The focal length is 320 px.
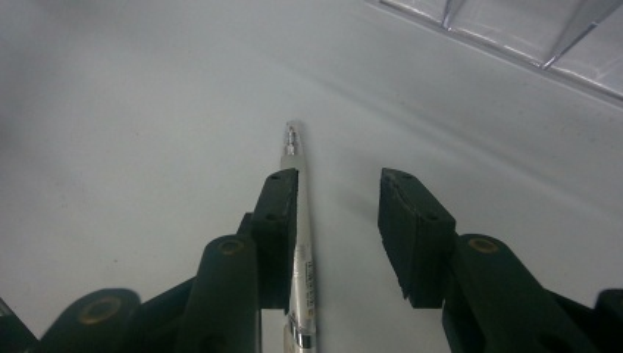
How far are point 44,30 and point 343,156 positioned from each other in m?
0.22

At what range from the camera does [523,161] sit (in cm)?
12.5

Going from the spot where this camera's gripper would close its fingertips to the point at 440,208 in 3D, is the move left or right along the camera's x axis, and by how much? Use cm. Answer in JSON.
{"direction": "right", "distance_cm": 2.2}

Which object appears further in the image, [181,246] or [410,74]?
[181,246]

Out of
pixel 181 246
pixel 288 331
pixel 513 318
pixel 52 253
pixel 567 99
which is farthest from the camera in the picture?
pixel 52 253

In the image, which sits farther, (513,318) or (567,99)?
(567,99)

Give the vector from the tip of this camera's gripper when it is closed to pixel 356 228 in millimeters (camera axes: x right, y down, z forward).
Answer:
(12, 17, 32)

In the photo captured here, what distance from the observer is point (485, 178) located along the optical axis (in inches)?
5.09

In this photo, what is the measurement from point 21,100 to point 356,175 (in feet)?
0.76

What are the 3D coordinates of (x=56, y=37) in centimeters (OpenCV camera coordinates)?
(-16.5, -9.0, 20.6)

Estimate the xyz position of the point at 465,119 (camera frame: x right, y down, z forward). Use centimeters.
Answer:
(6.4, -2.3, 13.2)

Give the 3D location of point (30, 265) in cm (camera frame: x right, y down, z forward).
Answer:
(-18.0, 5.7, 20.3)

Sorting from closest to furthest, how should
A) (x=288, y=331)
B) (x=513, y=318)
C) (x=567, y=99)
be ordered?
1. (x=513, y=318)
2. (x=567, y=99)
3. (x=288, y=331)

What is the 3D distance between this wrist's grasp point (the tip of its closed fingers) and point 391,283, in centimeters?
5.4

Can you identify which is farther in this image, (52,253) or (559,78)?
(52,253)

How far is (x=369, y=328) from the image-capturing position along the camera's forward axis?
14.0cm

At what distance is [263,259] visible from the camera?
74 mm

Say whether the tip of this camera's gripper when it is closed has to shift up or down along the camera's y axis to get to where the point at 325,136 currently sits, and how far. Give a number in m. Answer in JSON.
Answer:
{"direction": "up", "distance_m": 0.025}

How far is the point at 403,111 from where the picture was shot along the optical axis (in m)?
0.14

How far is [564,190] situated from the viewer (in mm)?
121

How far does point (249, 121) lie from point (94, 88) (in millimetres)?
109

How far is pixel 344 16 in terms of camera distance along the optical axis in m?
0.15

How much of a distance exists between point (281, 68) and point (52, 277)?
7.54 inches

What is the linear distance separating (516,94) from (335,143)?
0.249 ft

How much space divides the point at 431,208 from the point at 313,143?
0.08 metres

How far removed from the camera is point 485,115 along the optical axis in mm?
130

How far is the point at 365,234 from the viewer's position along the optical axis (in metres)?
0.14
